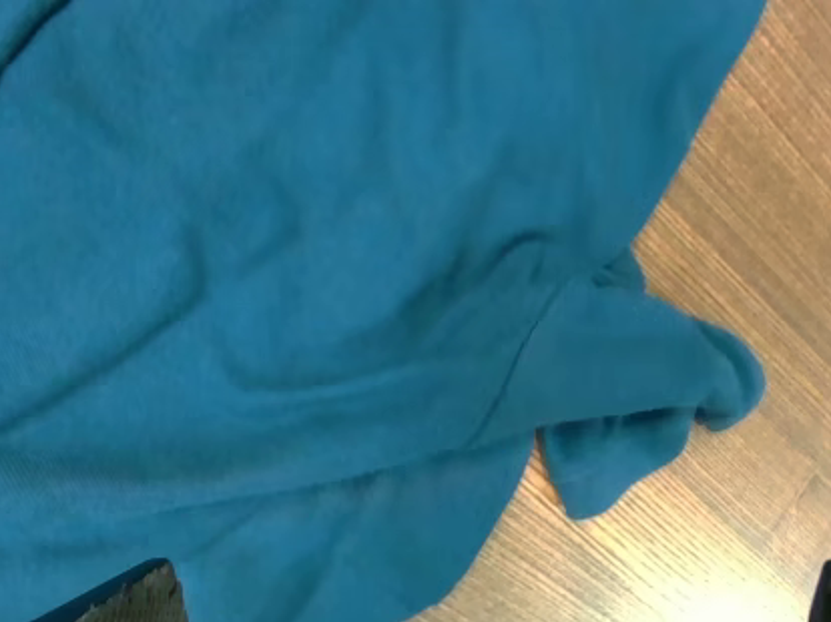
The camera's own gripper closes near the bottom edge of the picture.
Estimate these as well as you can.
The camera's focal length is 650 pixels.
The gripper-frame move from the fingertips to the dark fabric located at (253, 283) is 80 mm to the left, 3 mm up and 128 mm forward.
